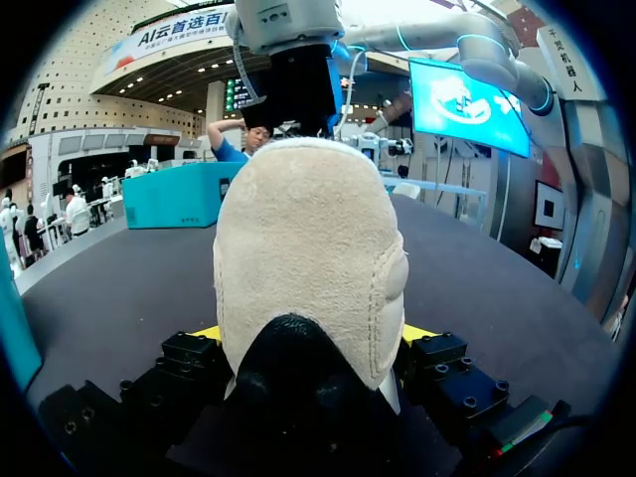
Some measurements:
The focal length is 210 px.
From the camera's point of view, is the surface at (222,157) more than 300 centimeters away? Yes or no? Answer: no
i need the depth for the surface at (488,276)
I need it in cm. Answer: 21 centimeters or so.
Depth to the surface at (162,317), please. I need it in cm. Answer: Maybe 14 centimeters.
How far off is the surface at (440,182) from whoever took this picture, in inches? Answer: I'd say 145 inches.
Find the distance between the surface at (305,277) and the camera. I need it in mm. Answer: 61 millimeters, roughly.
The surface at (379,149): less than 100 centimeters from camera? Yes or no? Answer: no
